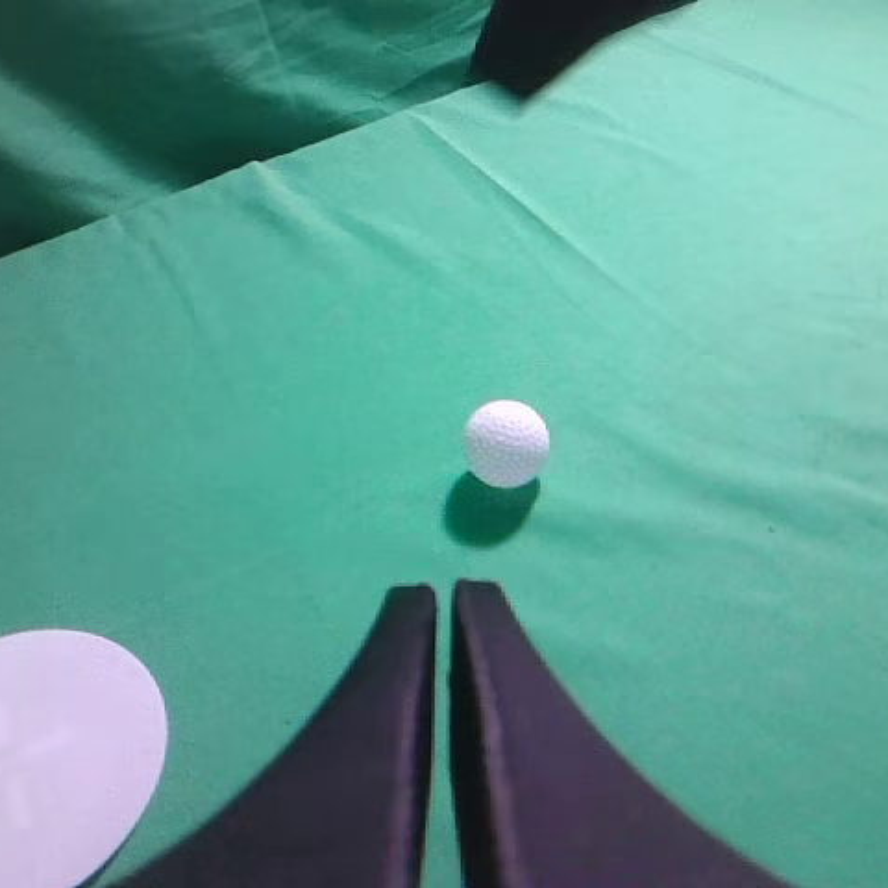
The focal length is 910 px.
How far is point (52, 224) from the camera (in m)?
0.69
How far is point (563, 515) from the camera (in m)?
0.41
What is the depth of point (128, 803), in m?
0.34
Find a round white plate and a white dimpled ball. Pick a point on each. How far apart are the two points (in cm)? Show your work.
Round white plate: at (10, 772), depth ≈ 35.3 cm
White dimpled ball: at (507, 439), depth ≈ 40.3 cm
Gap in the image plane ≈ 23.3 cm
Depth gap = 40.3 - 35.3 = 5.0 cm
Total distance = √(gap in the image plane² + depth gap²) = √(23.3² + 5.0²) = 23.8 cm
